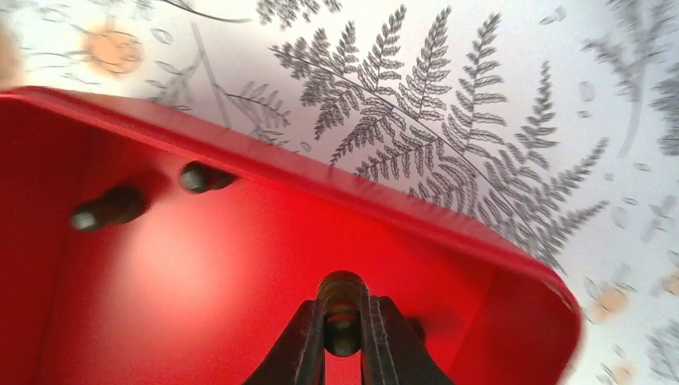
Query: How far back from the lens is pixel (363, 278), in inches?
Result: It's roughly 6.1 in from the lens.
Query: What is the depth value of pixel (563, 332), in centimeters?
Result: Somewhere near 10.8 cm.
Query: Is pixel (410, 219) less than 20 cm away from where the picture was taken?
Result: Yep
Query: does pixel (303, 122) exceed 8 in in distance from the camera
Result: Nope
